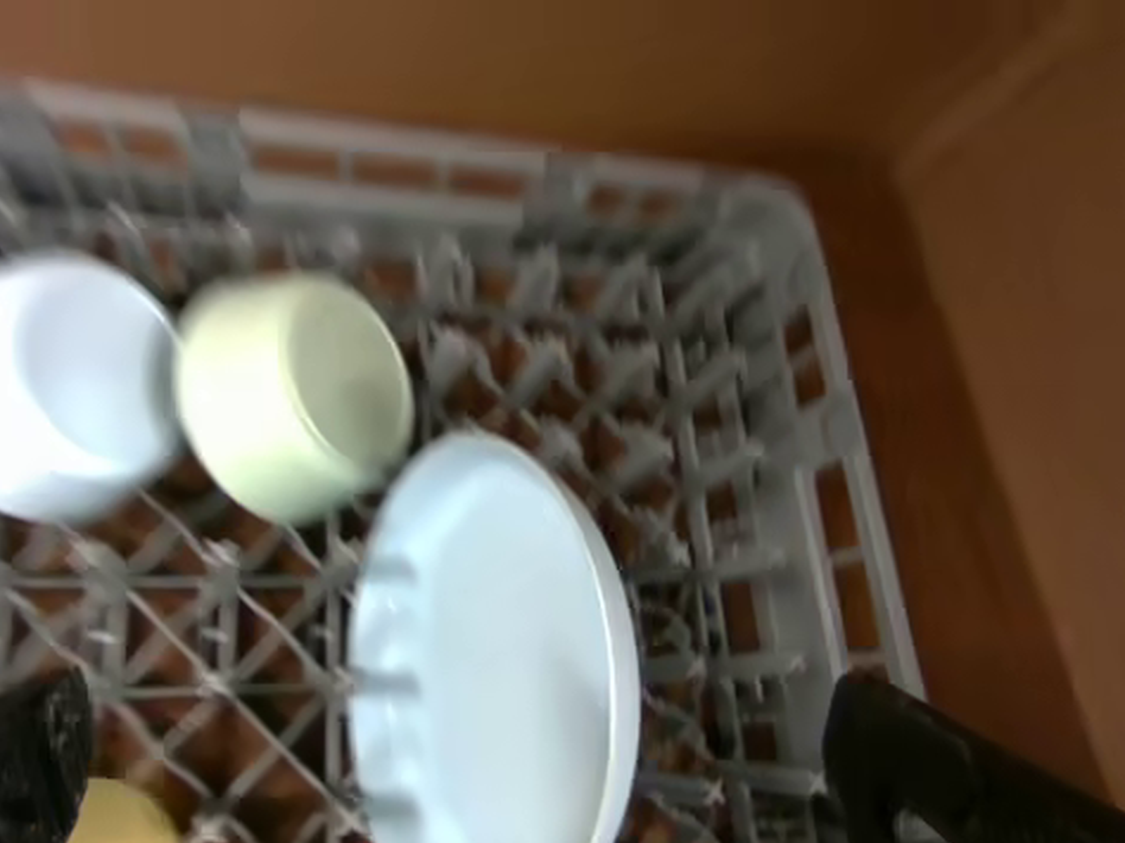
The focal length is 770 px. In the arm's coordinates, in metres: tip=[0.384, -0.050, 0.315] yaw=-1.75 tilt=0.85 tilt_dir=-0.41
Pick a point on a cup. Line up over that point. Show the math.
Cup: at (295, 402)
Where the gripper would land: (299, 731)
Error right in the image: about -0.018 m
Error up in the image: about 0.126 m
Image right, in the arm's axes = (cos(yaw), sin(yaw)) = (cos(-1.75), sin(-1.75)) = (-0.178, -0.984)
Image up, in the arm's axes = (-sin(yaw), cos(yaw)) = (0.984, -0.178)
Move = error right * image right + error up * image up = -0.018 * (-0.178, -0.984) + 0.126 * (0.984, -0.178) = (0.127, -0.005) m
New position = tip + move = (0.384, -0.050) + (0.127, -0.005) = (0.511, -0.055) m
Distance to move = sqrt(0.127^2 + (-0.005)^2) = 0.127 m
Lined up before moving (within 0.02 m)? 0.127 >= 0.02, so no
